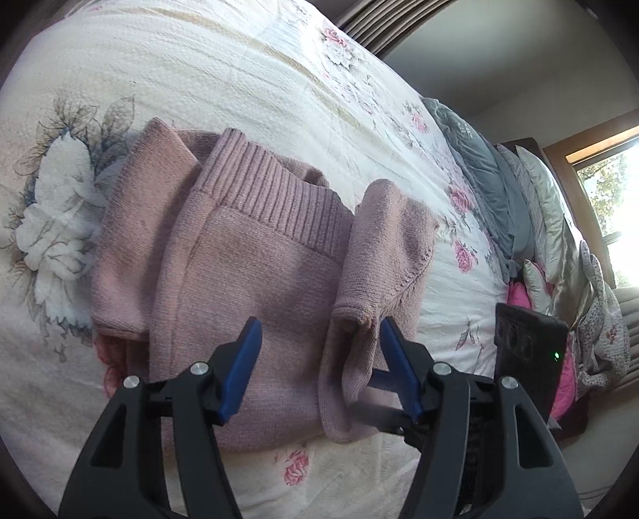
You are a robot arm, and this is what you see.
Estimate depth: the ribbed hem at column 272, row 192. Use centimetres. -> 20.7 cm
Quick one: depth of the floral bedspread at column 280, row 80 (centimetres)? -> 27.3 cm
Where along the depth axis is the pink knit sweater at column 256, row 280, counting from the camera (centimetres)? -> 18.3 cm
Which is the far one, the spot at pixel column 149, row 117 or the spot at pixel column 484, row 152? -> the spot at pixel column 484, row 152
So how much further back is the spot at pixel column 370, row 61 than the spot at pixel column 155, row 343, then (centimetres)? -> 47.0 cm
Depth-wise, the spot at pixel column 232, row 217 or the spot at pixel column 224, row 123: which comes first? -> the spot at pixel column 232, row 217
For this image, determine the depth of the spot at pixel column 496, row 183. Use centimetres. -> 78.7 cm
